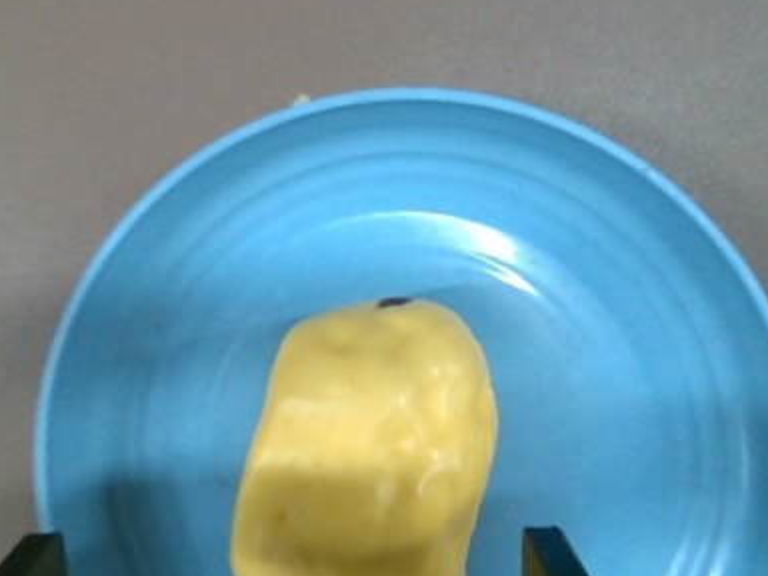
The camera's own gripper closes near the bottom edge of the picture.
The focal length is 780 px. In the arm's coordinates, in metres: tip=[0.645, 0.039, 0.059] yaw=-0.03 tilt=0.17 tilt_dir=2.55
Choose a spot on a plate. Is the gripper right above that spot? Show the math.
Plate: at (655, 435)
Where the gripper would land: (299, 541)
Gap right in the picture ≈ 0.086 m
Gap up in the picture ≈ 0.014 m
Picture right, in the arm's axes = (cos(yaw), sin(yaw)) = (cos(-0.03), sin(-0.03)) = (1.000, -0.030)
Picture up, in the arm's axes = (-sin(yaw), cos(yaw)) = (0.030, 1.000)
Move = gap right × picture right + gap up × picture up = 0.086 × (1.000, -0.030) + 0.014 × (0.030, 1.000) = (0.086, 0.011) m
Goal = tip + move = (0.645, 0.039) + (0.086, 0.011) = (0.731, 0.050) m
Length of the move = √(0.086² + 0.011²) = 0.087 m
Lined up (within 0.02 m)? 0.087 ≥ 0.02, so no
